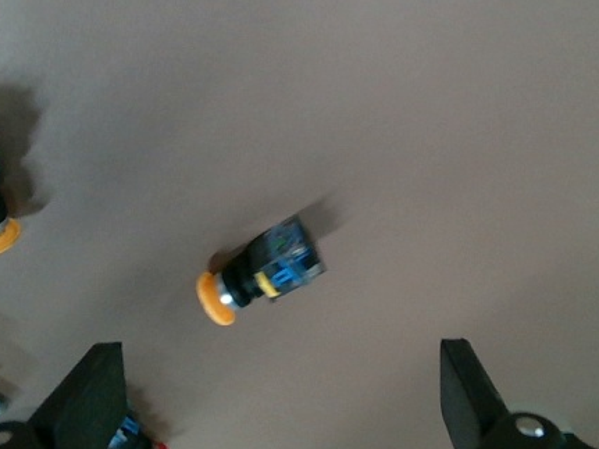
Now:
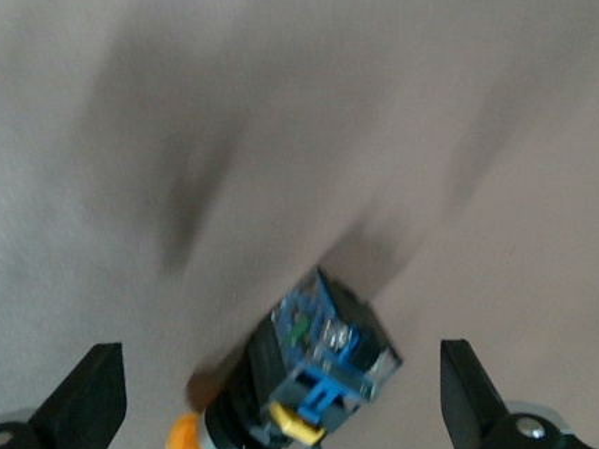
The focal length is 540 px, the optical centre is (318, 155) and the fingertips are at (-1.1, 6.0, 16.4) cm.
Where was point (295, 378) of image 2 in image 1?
[272, 264]
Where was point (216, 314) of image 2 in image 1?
[236, 227]
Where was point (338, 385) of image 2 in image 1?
[292, 273]
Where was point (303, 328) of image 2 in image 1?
[282, 243]
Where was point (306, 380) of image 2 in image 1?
[277, 266]
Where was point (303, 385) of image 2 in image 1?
[275, 268]
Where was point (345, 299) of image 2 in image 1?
[306, 234]
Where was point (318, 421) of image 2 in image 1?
[278, 287]
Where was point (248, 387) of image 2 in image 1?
[247, 263]
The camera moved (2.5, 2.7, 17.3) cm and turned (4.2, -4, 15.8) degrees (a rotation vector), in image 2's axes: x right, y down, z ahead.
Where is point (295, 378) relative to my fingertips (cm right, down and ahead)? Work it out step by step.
In image 1: (272, 264)
Lens distortion: small
With the camera's turn undone = (272, 264) rotated by (-4.2, 4, -15.8) degrees = (346, 309)
Parallax in y = 309 - 378 = -69 px
Pixels from centre = 309 - 155 = 154 px
Depth = (focal length × move down - pixels from centre × move ahead) / parallax = (540 × 2.7 - 154 × 17.3) / (-69) = (1458 - 2664.2) / (-69) = -1206.2 / (-69) = 17.5 cm
Right of the camera = (x - centre x) × depth / focal length = (295 - 318) × 17.5 / 540 = -0.7 cm
Down from the camera = (y - centre y) × depth / focal length = (378 - 155) × 17.5 / 540 = 7.2 cm
From the fingertips = (right, down, depth) - fingertips = (-0.7, 7.2, 17.5) - (-1.1, 6.0, 16.4) = (0.4, 1.2, 1.1) cm
Is that point where the fingertips would close? maybe
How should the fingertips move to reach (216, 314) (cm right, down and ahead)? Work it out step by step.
In image 1: (236, 227)
Lens distortion: small
With the camera's turn undone = (236, 227) rotated by (-4.2, 4, -15.8) degrees = (301, 281)
Parallax in x = 301 - 216 = 85 px
Pixels from centre = 301 - 318 = -17 px
Depth = (focal length × move right - pixels from centre × move ahead) / parallax = (540 × 2.5 - (-17) × 17.3) / 85 = (1350 - (-294.1)) / 85 = 1644.1 / 85 = 19.3 cm
Right of the camera = (x - centre x) × depth / focal length = (216 - 318) × 19.3 / 540 = -3.6 cm
Down from the camera = (y - centre y) × depth / focal length = (314 - 155) × 19.3 / 540 = 5.7 cm
From the fingertips = (right, down, depth) - fingertips = (-3.6, 5.7, 19.3) - (-1.1, 6.0, 16.4) = (-2.5, -0.3, 2.9) cm
Is that point where the fingertips would close? no
